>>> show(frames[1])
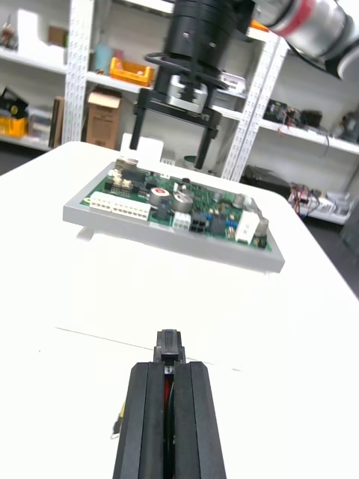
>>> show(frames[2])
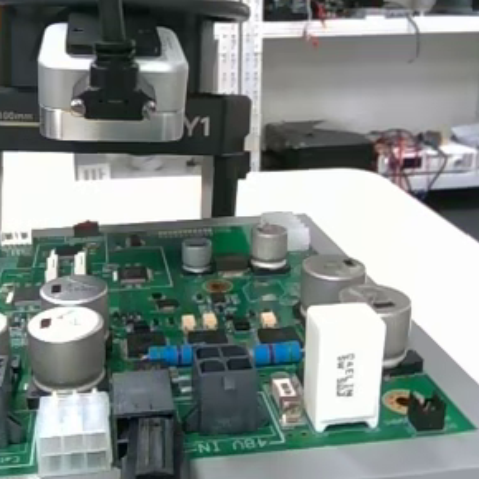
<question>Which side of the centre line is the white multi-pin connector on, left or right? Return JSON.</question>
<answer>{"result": "left"}</answer>
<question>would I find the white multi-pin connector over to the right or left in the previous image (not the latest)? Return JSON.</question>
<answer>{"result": "left"}</answer>
